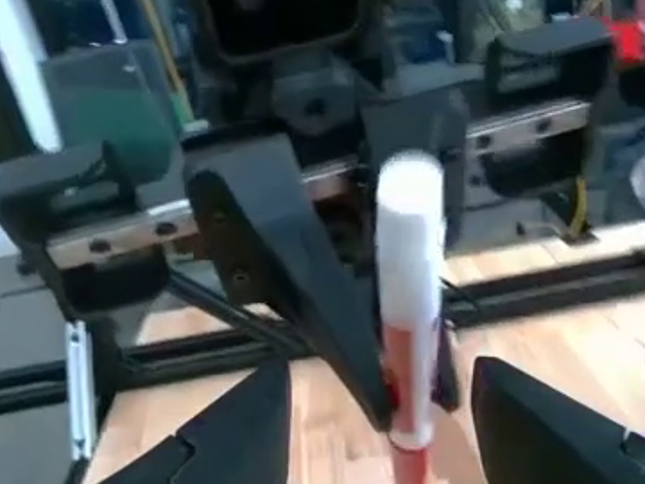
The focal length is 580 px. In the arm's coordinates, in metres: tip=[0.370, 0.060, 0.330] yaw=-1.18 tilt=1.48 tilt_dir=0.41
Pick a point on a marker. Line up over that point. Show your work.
Marker: pixel (407, 300)
Where the gripper would land: (387, 380)
Offset right in the image ≈ 0.006 m
Offset up in the image ≈ -0.009 m (measured parallel to the ground, though from here the point appears above the landing spot)
Image right, in the arm's axes = (cos(yaw), sin(yaw)) = (cos(-1.18), sin(-1.18)) = (0.381, -0.925)
Image up, in the arm's axes = (-sin(yaw), cos(yaw)) = (0.925, 0.381)
Move = offset right × image right + offset up × image up = 0.006 × (0.381, -0.925) + (-0.009) × (0.925, 0.381) = (-0.006, -0.009) m
Goal = tip + move = (0.370, 0.060) + (-0.006, -0.009) = (0.364, 0.051) m
Distance to move = √((-0.006)² + (-0.009)²) = 0.011 m
Lined up already (within 0.02 m)? 0.011 < 0.02, so yes
